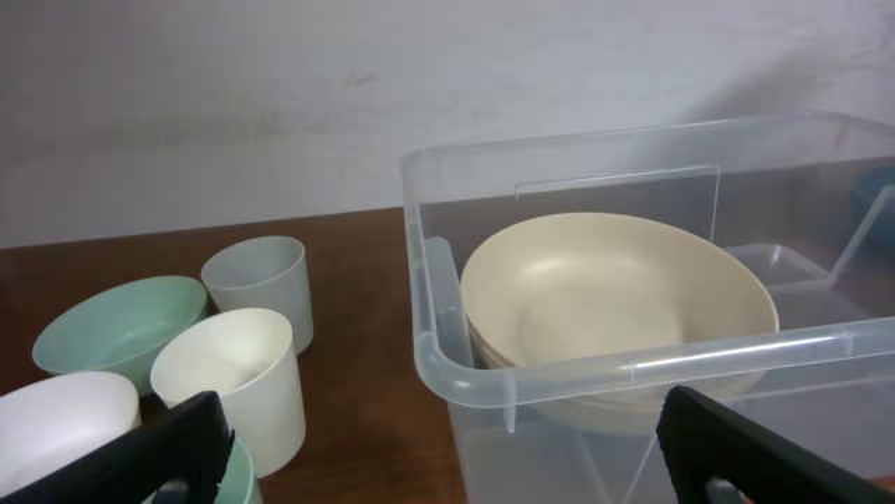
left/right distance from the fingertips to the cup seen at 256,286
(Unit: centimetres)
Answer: The arm's lateral step to align the jaws with the cup seen at 256,286 is 13.6 centimetres left.
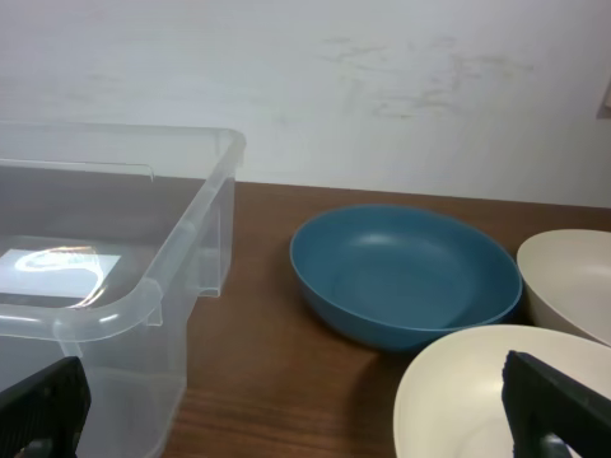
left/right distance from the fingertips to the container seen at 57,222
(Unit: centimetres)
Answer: The arm's lateral step to align the jaws with the container seen at 57,222 is 25.4 centimetres left.
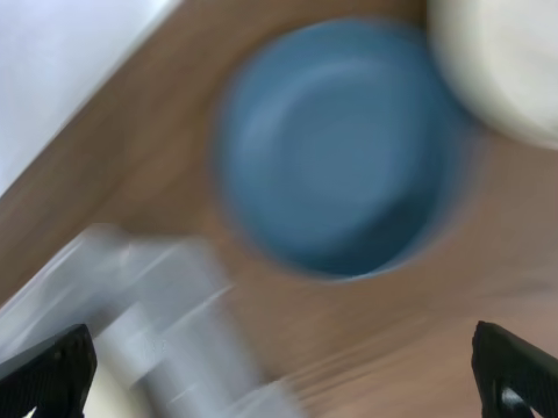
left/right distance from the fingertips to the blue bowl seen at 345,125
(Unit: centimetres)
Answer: The arm's lateral step to align the jaws with the blue bowl seen at 345,125 is 6.2 centimetres right.
